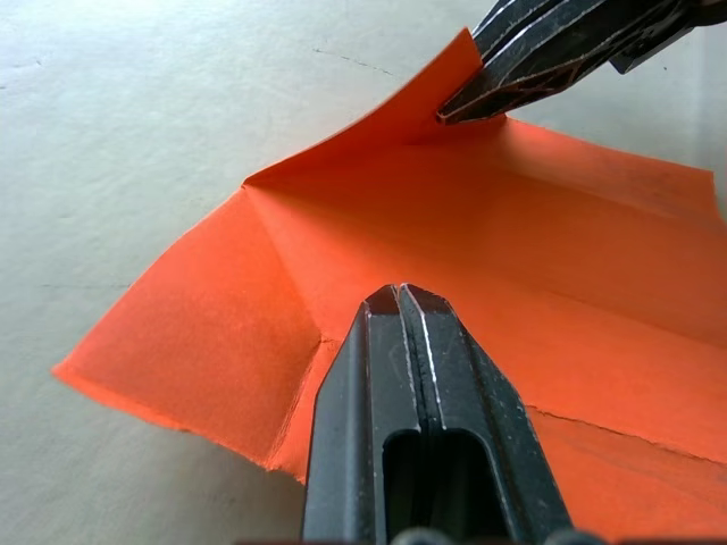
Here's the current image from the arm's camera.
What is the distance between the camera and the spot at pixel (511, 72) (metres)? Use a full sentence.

The distance between the lens and the spot at pixel (511, 72) is 0.119 m.

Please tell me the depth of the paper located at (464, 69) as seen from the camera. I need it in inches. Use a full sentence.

The z-distance from the camera to the paper located at (464, 69) is 4.7 in.

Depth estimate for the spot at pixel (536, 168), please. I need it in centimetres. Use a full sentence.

The distance from the camera to the spot at pixel (536, 168) is 15.3 cm.

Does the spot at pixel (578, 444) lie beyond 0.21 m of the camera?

No.

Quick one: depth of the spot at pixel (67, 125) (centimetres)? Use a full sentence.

The depth of the spot at pixel (67, 125) is 13.1 cm.

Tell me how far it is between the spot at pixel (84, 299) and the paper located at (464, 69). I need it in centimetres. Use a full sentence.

In the real scene, the spot at pixel (84, 299) and the paper located at (464, 69) are separated by 11.0 cm, point to point.

